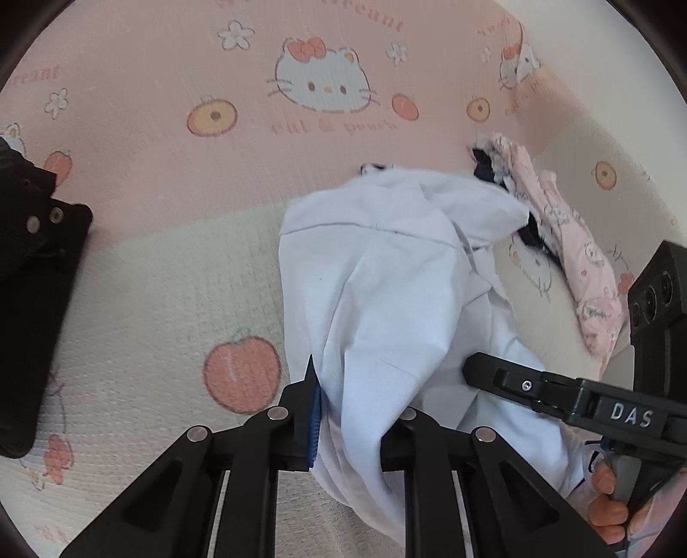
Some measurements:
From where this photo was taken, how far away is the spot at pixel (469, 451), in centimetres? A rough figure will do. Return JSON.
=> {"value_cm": 6}
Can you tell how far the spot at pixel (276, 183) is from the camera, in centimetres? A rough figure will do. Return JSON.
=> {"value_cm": 26}
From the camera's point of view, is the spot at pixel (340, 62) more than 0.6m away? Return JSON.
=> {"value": false}
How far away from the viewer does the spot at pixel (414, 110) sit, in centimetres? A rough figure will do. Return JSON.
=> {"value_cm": 41}
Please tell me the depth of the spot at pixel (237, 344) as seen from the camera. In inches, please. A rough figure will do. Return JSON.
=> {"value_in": 7}
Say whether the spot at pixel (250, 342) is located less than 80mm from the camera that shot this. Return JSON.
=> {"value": false}
